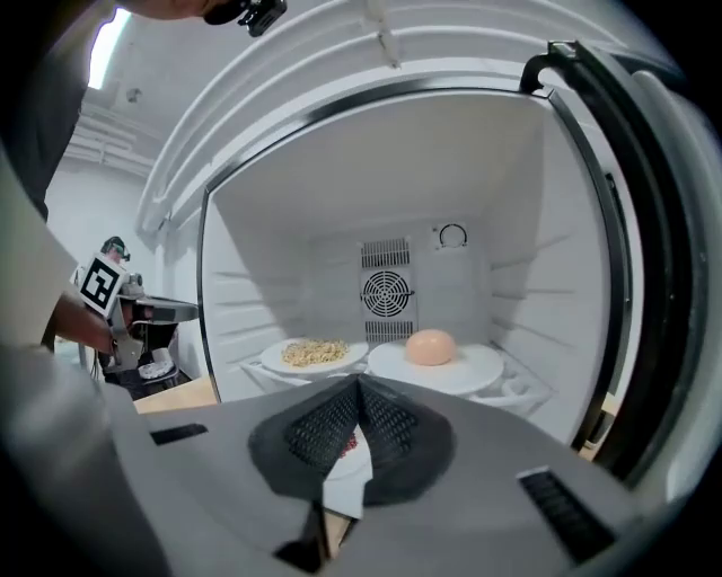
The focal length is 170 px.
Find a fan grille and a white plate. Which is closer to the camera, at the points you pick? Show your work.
Fan grille: pixel (387, 293), depth ≈ 30.1 cm
White plate: pixel (477, 367), depth ≈ 16.4 cm
Depths: 16.4 < 30.1
Answer: white plate
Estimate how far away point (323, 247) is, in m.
0.344
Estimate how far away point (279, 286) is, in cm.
28.7
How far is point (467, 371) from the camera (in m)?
0.162
